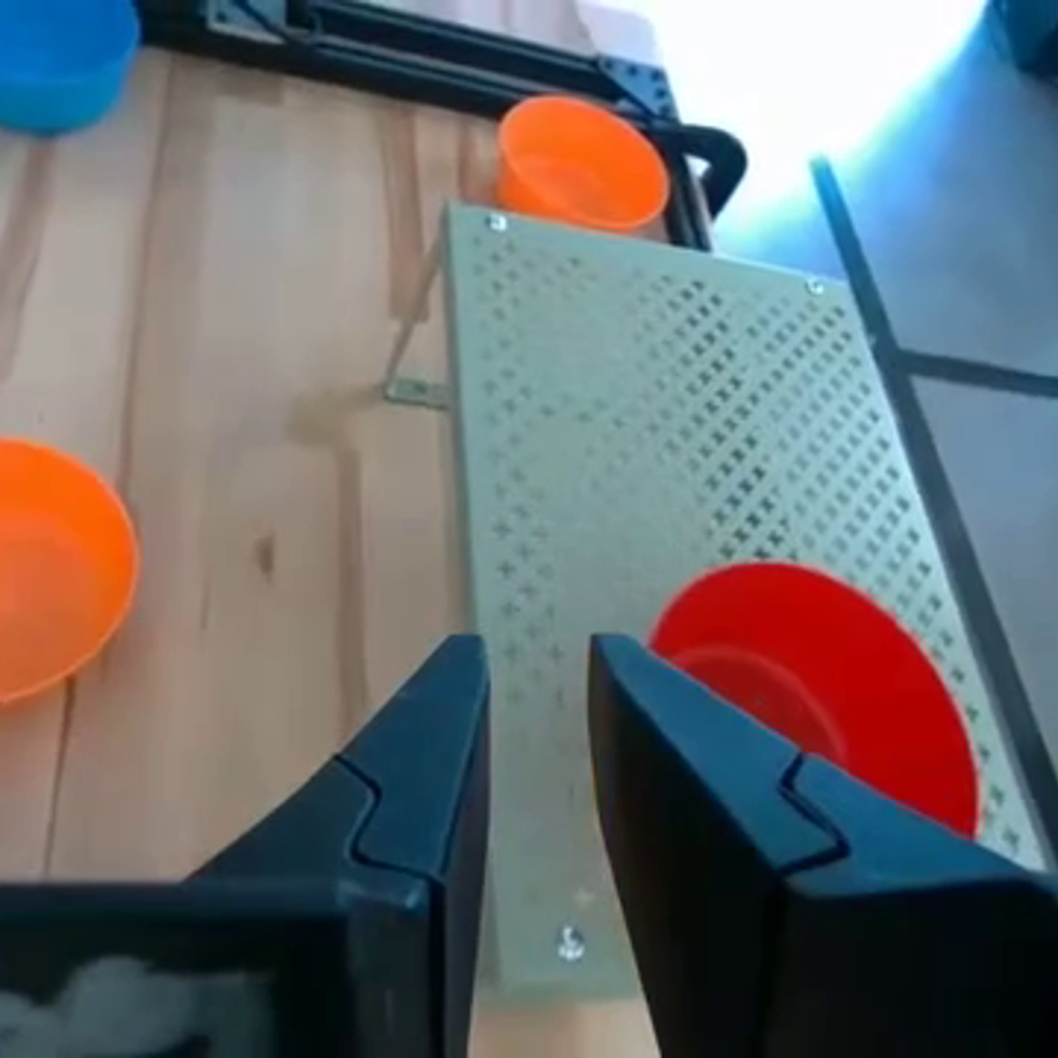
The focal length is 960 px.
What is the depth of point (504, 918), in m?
0.288
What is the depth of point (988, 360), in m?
2.306
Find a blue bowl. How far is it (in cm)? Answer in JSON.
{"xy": [19, 48], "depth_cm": 58.5}
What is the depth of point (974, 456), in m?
2.101
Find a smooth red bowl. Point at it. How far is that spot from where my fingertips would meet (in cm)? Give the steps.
Where the fingertips would meet: pixel (560, 689), depth ≈ 10.9 cm
Smooth red bowl: pixel (777, 633), depth ≈ 34.1 cm
Ahead = object depth − fingertip depth = 34.1 − 10.9 = 23.2 cm
Right of the fingertips ≈ 10.0 cm
Down from the fingertips ≈ 2.0 cm
Straight-line distance = √(ahead² + right² + down²) = √(23.2² + 10.0² + 2.0²) = 25.3 cm
